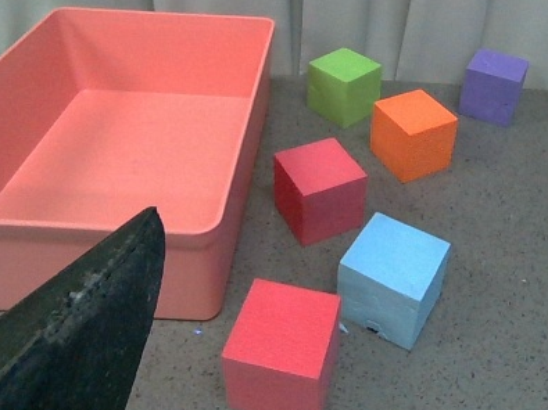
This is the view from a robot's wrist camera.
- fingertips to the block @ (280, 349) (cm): 25.1
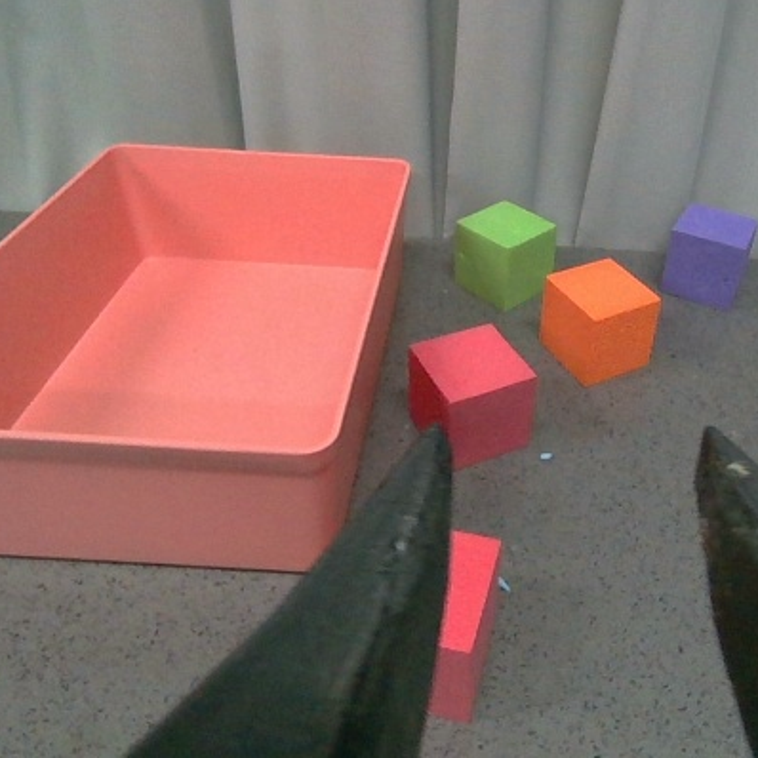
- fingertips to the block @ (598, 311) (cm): 42.9
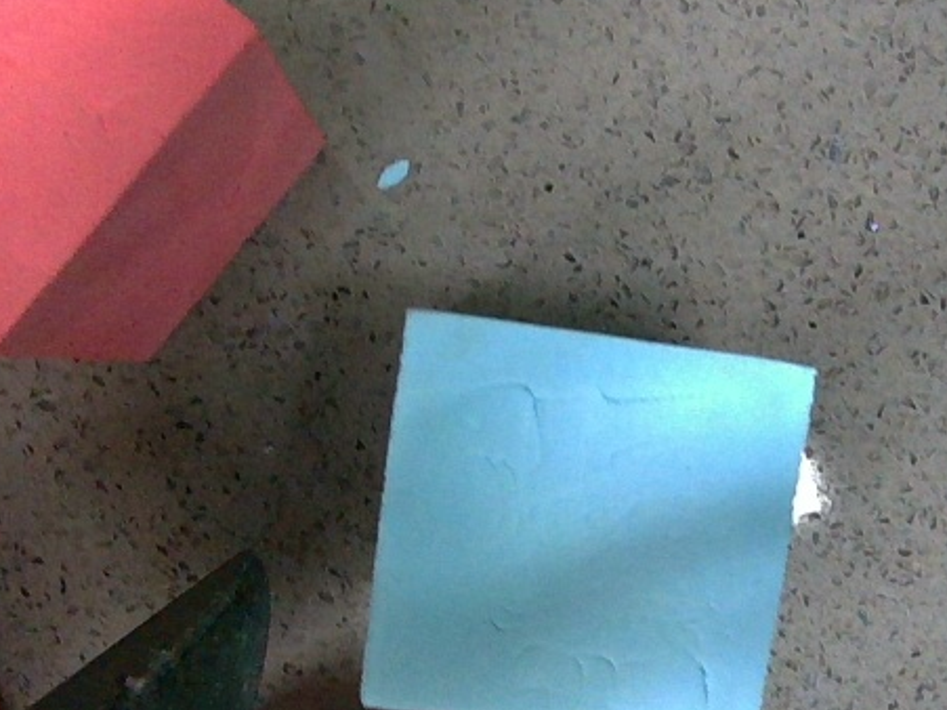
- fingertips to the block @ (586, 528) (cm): 2.0
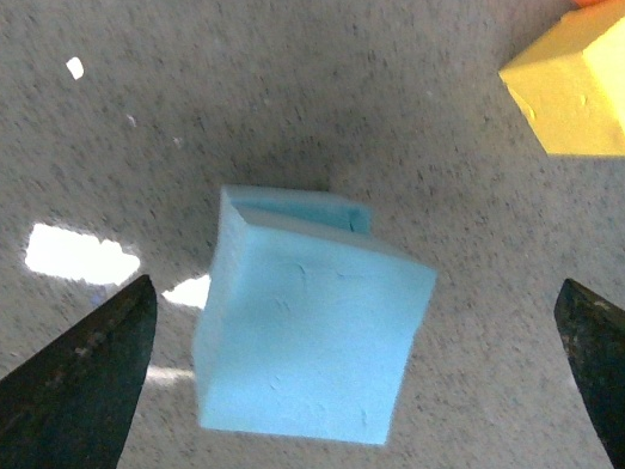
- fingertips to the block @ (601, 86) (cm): 18.3
